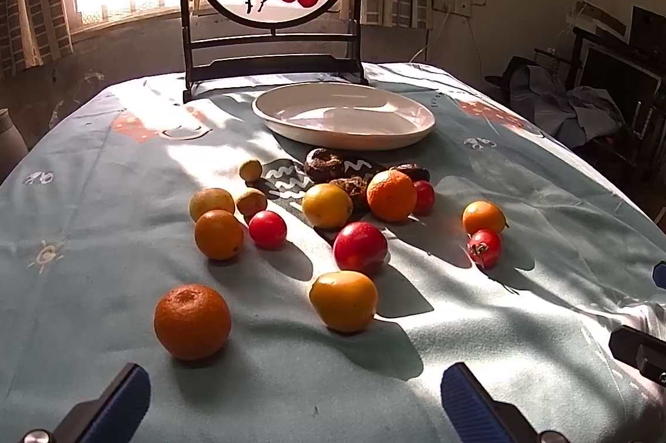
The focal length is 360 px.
Q: If the image were flipped left-to-right, on which side of the red apple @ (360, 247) would the big orange @ (192, 315) be, left or right?
A: Right.
Q: If the red apple were turned to face away from the big orange @ (192, 315), which way would it face in the image, right or left?
A: Right.
Q: If this scene were split into depth-ordered layers for compositing, would the layer for the small red fruit @ (266, 228) sit below the layer for the big orange @ (192, 315)?
A: Yes.
Q: Would the red apple have a bigger row number than the big orange @ (192, 315) in an image array where row 0 is the top?
A: No.
Q: In a re-render with exponential distance fog, which would show weaker contrast, the big orange @ (192, 315) or the small red fruit @ (266, 228)?
A: The small red fruit.
